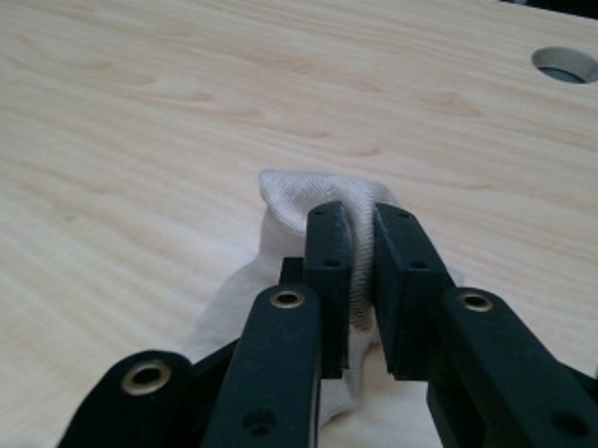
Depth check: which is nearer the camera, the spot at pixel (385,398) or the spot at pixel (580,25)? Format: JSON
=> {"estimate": "spot at pixel (385,398)"}
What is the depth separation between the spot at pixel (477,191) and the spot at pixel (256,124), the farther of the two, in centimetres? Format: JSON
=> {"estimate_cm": 4.2}
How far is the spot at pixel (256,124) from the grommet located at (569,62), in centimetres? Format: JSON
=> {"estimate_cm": 24.0}
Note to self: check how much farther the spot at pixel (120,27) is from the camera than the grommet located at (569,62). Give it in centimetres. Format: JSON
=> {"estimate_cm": 4.5}
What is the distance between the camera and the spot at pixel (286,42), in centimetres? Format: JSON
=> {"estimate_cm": 31.2}
